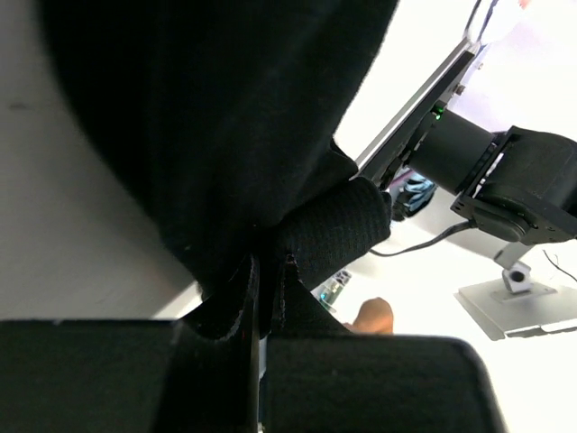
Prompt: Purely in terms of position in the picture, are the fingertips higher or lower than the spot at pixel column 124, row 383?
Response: higher

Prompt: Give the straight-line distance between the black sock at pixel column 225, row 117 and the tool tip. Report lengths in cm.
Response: 8.2 cm

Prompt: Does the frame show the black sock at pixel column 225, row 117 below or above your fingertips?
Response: above

